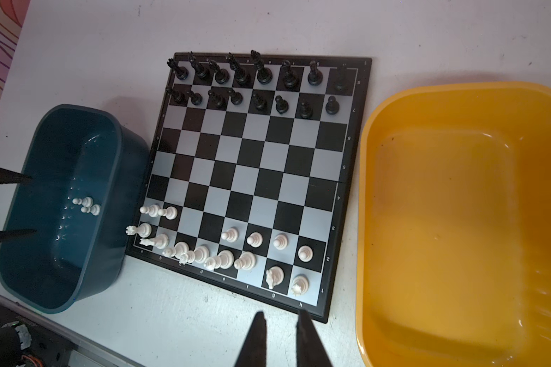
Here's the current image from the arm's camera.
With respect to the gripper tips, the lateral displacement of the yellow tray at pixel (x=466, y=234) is 19.3cm to the right.
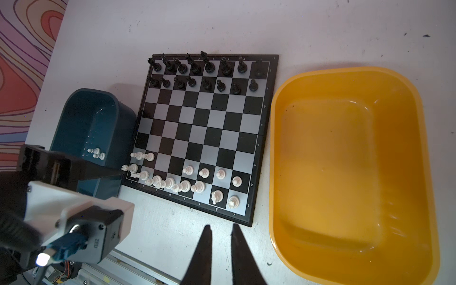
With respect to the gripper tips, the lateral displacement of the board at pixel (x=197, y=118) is 3.9cm to the left.
